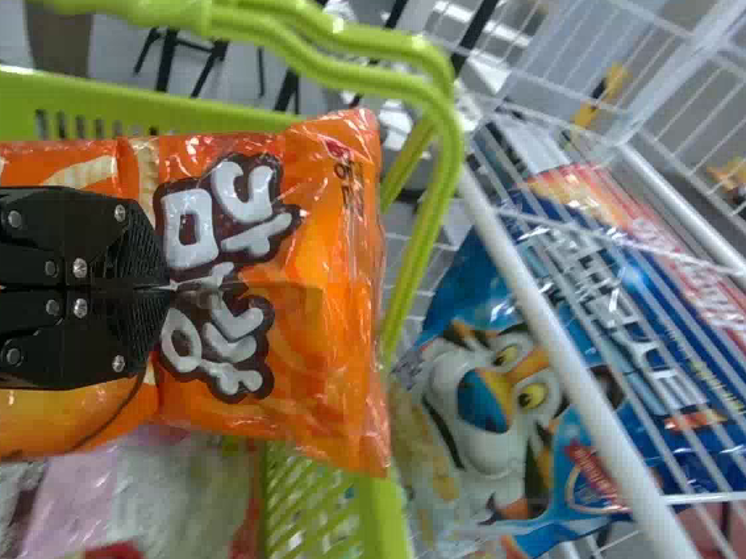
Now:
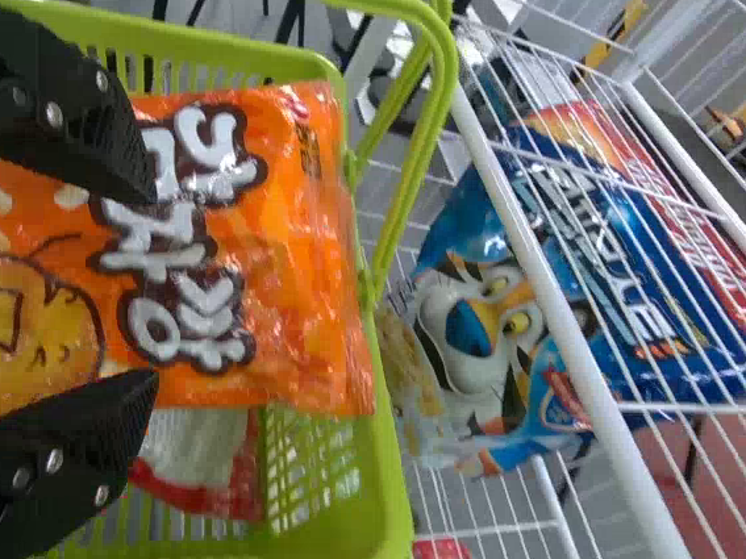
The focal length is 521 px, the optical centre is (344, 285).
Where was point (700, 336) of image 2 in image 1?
[734, 402]
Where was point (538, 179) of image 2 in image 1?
[544, 242]
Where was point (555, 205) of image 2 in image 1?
[563, 268]
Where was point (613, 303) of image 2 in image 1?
[635, 369]
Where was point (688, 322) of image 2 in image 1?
[719, 388]
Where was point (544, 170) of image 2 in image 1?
[548, 232]
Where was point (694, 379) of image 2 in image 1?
[736, 450]
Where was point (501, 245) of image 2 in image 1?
[509, 311]
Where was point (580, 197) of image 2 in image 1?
[588, 259]
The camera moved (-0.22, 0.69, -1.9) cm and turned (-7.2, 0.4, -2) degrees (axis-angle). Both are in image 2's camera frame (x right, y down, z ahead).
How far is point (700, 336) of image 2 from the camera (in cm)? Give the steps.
Same point in image 1: (734, 402)
Lens distortion: small
Without the rotation = (734, 402) rotated by (7.2, -0.4, 2) degrees = (717, 347)
Disparity in x = 717 - 700 = 17 px
Pixels from centre = 717 - 344 = 373 px
Depth = (focal length * move right - pixels from centre * move ahead) / disparity = (521 * (-0.22) - 373 * (-1.9)) / 17 = (-114.62 - (-708.7)) / 17 = 594.08 / 17 = 34.9 cm
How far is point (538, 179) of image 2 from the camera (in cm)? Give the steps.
Same point in image 1: (544, 242)
Lens distortion: small
Without the rotation = (544, 242) rotated by (7.2, -0.4, 2) degrees = (546, 182)
Disparity in x = 546 - 538 = 8 px, too small to triangulate
Depth ≈ 42.0 cm
